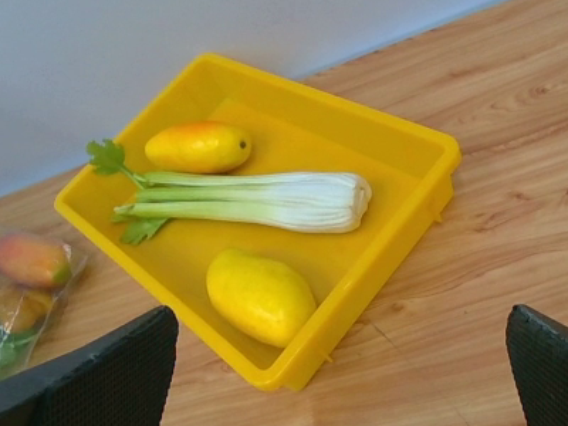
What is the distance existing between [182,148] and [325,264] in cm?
20.8

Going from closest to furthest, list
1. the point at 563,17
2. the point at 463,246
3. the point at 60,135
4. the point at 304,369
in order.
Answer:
the point at 304,369
the point at 463,246
the point at 563,17
the point at 60,135

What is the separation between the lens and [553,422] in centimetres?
10.8

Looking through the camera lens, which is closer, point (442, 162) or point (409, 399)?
point (409, 399)

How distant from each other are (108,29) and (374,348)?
0.461 meters

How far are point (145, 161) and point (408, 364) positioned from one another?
1.266 feet

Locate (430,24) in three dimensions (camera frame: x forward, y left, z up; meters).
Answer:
(0.647, -0.174, 0.223)

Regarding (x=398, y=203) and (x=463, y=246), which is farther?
(x=398, y=203)

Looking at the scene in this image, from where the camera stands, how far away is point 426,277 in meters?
0.439

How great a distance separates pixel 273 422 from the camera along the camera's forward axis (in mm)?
424

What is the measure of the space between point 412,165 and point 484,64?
15.5 centimetres

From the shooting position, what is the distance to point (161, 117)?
2.131ft

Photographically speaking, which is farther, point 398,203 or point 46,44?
point 46,44

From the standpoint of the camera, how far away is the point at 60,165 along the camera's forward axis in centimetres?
78.8

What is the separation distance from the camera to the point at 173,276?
0.557 meters

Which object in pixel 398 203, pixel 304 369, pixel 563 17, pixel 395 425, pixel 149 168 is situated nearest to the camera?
pixel 395 425

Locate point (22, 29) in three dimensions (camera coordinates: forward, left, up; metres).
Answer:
(0.637, 0.282, 0.198)

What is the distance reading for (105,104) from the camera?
2.354ft

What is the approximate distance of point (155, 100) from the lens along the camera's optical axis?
0.647 meters

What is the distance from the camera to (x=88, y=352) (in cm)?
10.9

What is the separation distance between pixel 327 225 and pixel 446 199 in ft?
0.343

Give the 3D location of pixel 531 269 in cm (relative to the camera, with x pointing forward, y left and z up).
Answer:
(40.4, -19.1, -4.3)

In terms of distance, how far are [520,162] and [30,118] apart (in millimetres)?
588
